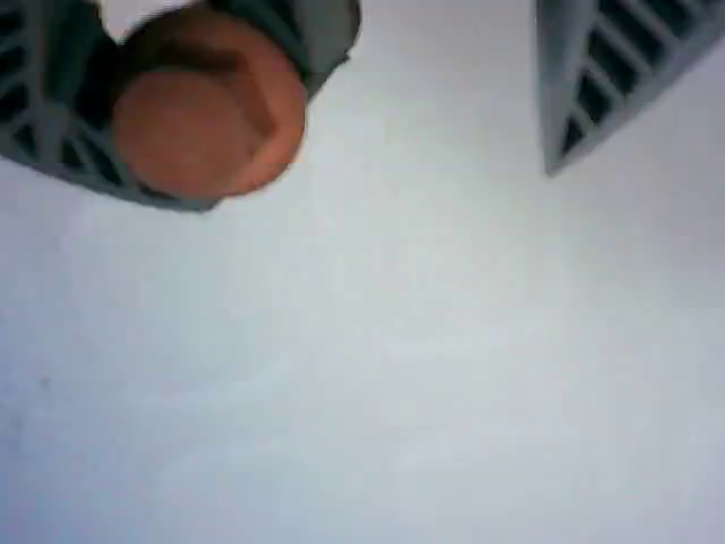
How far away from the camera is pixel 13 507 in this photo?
0.636ft

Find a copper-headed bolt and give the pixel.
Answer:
(211,129)
